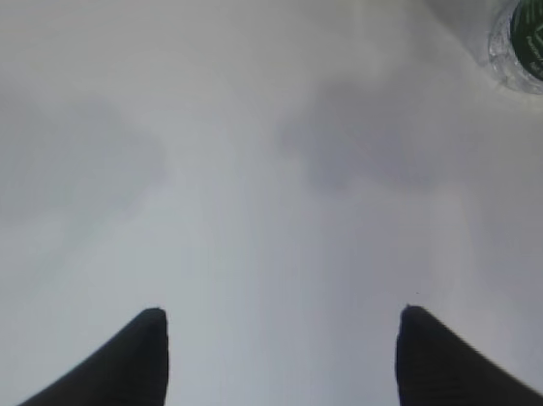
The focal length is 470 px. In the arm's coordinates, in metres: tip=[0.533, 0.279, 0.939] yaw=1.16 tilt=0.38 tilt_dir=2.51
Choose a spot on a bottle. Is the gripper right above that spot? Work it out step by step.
Bottle: pixel (537, 34)
Going straight down, the gripper lands at: (255, 271)
Offset right in the picture ~ 0.140 m
Offset up in the picture ~ 0.126 m
Picture right, in the arm's axes = (cos(yaw), sin(yaw)) = (cos(1.16), sin(1.16)) = (0.399, 0.917)
Picture up, in the arm's axes = (-sin(yaw), cos(yaw)) = (-0.917, 0.399)
Move = offset right * picture right + offset up * picture up = 0.140 * (0.399, 0.917) + 0.126 * (-0.917, 0.399) = (-0.060, 0.179) m
Goal = tip + move = (0.533, 0.279) + (-0.060, 0.179) = (0.473, 0.458) m
Length of the move = sqrt((-0.060)**2 + 0.179**2) = 0.189 m
Lined up (within 0.02 m)? 0.189 >= 0.02, so no
